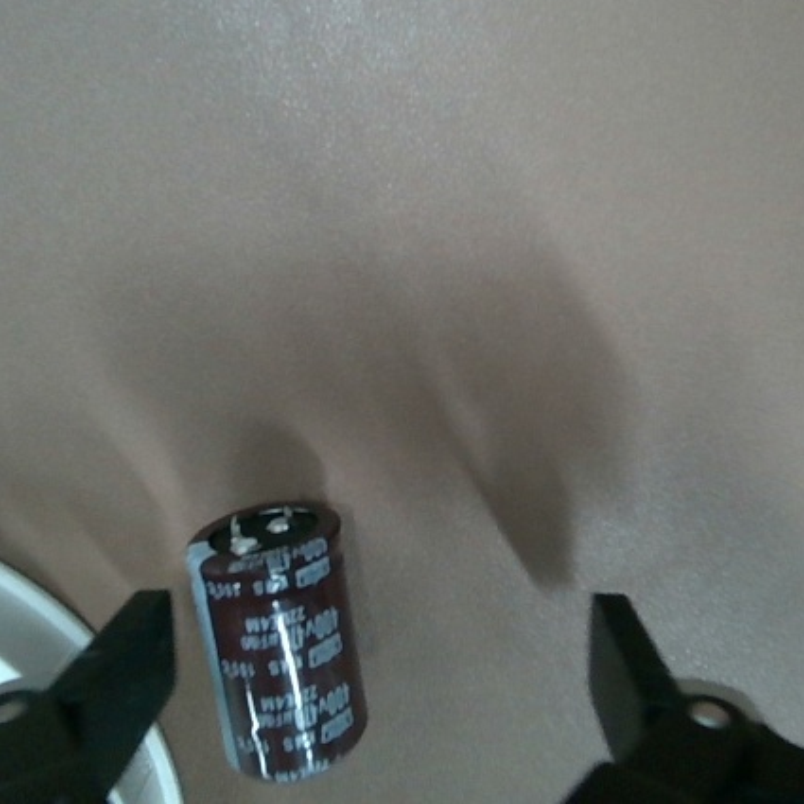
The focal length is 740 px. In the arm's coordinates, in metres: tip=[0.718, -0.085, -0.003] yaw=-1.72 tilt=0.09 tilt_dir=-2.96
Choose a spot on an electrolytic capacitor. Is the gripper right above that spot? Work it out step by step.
Electrolytic capacitor: at (282, 636)
Where the gripper would land: (382, 633)
Error right in the image ≈ -0.017 m
Error up in the image ≈ 0.016 m
Image right, in the arm's axes = (cos(yaw), sin(yaw)) = (cos(-1.72), sin(-1.72)) = (-0.149, -0.989)
Image up, in the arm's axes = (-sin(yaw), cos(yaw)) = (0.989, -0.149)
Move = error right * image right + error up * image up = -0.017 * (-0.149, -0.989) + 0.016 * (0.989, -0.149) = (0.018, 0.014) m
Goal = tip + move = (0.718, -0.085) + (0.018, 0.014) = (0.736, -0.071) m
Distance to move = sqrt(0.018^2 + 0.014^2) = 0.023 m
Lined up (within 0.02 m)? 0.023 >= 0.02, so no
